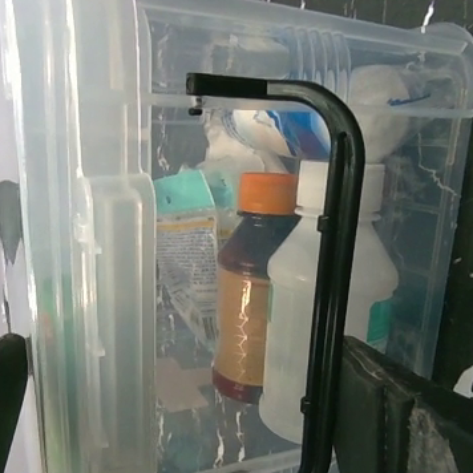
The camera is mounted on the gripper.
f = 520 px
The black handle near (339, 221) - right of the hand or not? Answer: yes
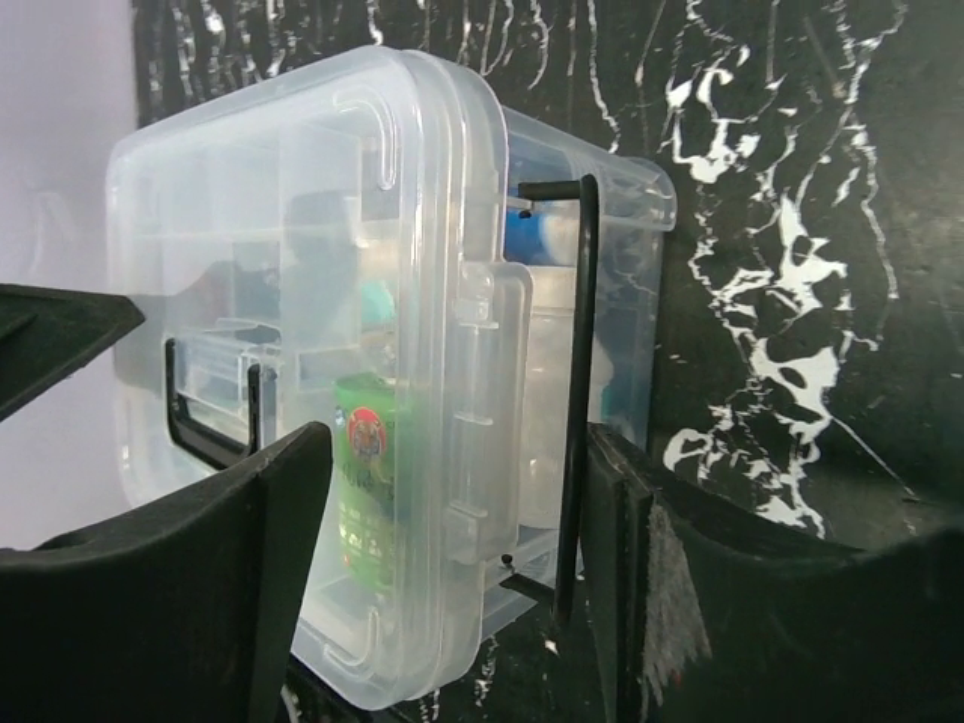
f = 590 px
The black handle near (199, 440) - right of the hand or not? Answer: no
